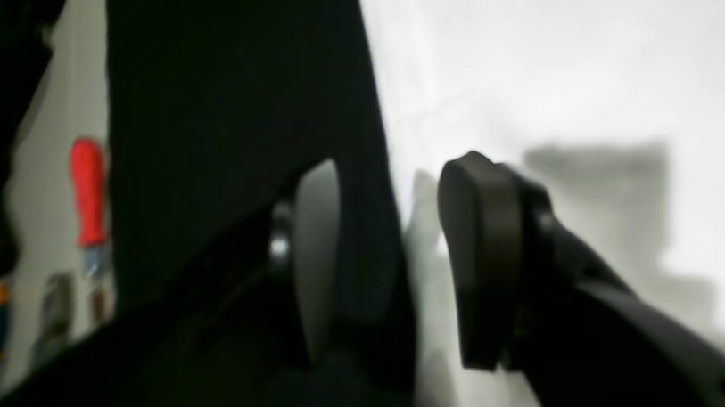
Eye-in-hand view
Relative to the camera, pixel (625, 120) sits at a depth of 136 millimetres.
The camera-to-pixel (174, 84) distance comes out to 328 millimetres.
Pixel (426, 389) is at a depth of 167 millimetres.
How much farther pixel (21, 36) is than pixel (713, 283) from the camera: 358 millimetres.
